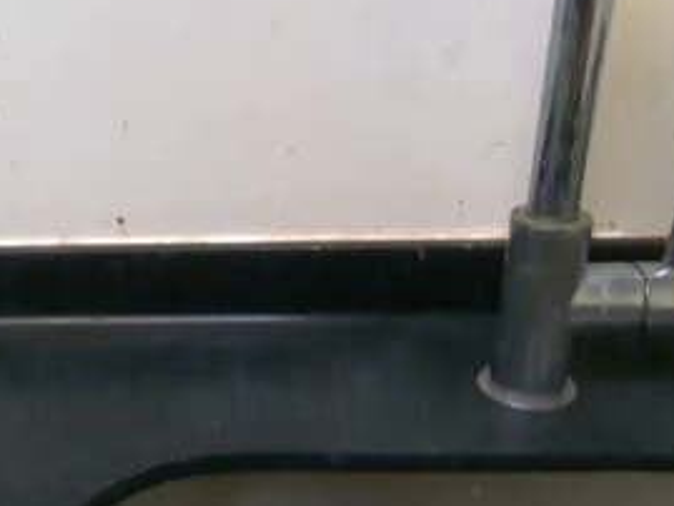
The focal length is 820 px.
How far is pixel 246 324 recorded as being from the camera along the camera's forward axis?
49.6 centimetres

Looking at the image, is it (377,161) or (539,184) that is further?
(377,161)

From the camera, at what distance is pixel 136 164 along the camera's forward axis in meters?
0.48

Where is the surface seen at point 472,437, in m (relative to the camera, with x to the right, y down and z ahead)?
(0.062, 0.086, 0.387)

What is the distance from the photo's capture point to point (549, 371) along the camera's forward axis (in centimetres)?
41.6

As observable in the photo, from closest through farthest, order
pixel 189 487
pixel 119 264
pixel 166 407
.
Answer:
1. pixel 189 487
2. pixel 166 407
3. pixel 119 264

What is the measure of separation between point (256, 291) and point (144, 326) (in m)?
0.07

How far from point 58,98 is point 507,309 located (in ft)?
0.89

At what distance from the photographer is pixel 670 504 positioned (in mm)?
375

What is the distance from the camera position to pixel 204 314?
19.53 inches

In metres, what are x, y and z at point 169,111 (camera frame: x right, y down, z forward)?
(-0.096, -0.080, 0.468)

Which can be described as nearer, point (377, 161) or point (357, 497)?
point (357, 497)

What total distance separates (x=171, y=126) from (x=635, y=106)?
259 mm

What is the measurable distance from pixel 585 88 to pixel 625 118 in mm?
135

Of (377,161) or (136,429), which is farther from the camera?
(377,161)

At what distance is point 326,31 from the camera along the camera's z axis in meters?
0.46

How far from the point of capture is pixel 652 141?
0.50 meters

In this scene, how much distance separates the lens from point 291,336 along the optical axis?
1.584 feet

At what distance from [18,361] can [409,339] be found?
0.23 metres

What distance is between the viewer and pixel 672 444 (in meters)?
0.39

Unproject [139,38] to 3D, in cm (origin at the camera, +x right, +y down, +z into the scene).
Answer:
(-11.0, -11.7, 45.4)

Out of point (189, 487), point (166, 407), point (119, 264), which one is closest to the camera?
point (189, 487)

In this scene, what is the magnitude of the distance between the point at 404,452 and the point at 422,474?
0.045 ft
